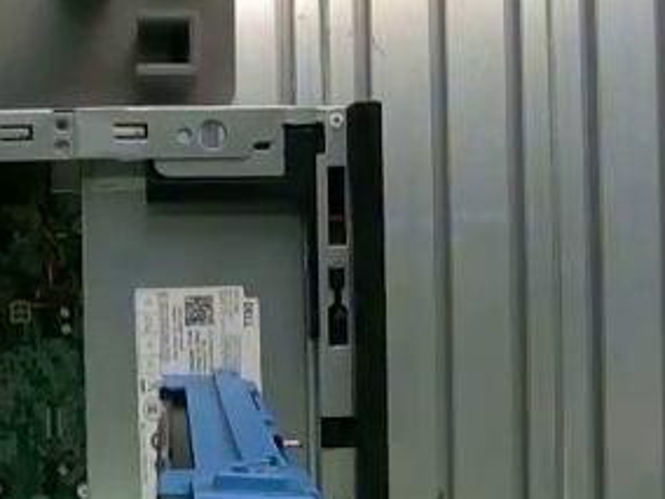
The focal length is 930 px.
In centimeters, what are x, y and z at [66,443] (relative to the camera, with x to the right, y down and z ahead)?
(-13.1, 9.6, 44.3)

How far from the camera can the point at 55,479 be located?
43.9cm

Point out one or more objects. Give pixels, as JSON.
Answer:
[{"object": "grey power supply box", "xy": [197, 364]}]

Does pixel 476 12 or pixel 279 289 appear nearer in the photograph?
pixel 279 289

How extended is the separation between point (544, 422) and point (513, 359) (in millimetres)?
37

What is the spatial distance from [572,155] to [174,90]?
0.688 ft

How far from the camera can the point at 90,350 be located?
309mm

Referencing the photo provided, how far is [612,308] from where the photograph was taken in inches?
20.08

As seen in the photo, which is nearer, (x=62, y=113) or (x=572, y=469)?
(x=62, y=113)

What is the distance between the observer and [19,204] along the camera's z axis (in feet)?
1.433

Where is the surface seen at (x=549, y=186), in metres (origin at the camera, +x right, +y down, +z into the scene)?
(0.110, -0.033, 0.503)

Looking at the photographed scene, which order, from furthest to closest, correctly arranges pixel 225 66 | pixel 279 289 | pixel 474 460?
pixel 474 460, pixel 225 66, pixel 279 289

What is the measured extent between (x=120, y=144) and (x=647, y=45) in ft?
1.066

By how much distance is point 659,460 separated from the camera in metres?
0.516

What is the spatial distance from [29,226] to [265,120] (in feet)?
0.609

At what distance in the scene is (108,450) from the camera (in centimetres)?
31.1

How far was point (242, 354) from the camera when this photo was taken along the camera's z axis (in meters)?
0.318

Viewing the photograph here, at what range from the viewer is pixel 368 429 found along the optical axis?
1.031 ft
